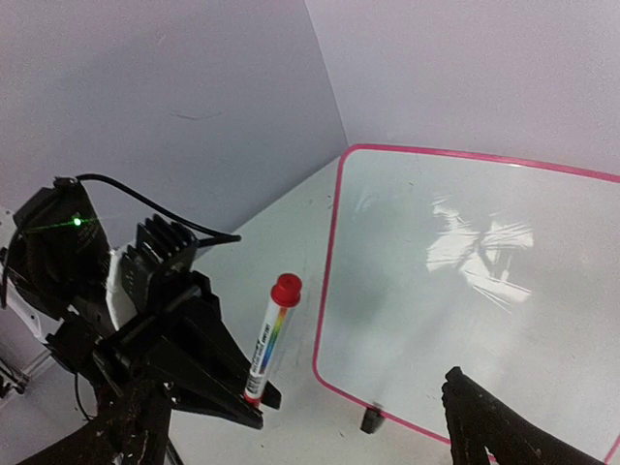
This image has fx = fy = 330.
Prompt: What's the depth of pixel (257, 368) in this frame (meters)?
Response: 0.146

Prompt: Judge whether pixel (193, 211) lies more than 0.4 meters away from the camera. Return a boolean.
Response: True

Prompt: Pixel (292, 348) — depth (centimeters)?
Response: 46.4

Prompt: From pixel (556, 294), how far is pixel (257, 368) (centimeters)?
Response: 23.3

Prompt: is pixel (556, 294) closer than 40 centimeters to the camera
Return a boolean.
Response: True

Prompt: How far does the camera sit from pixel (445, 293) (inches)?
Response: 10.7

